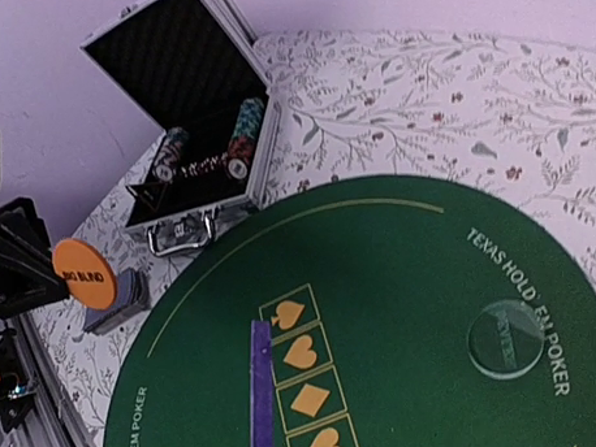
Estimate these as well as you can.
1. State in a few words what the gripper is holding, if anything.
An orange big blind button
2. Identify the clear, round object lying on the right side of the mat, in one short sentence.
It is a transparent disc with lettering on it.
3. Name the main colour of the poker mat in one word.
Green
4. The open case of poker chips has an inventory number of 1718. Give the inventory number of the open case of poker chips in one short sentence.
The inventory number of the case is 1718.
5. Is the separation between the open metal case at pixel (189, 73) and the camera under 15 inches? (Y/N)
N
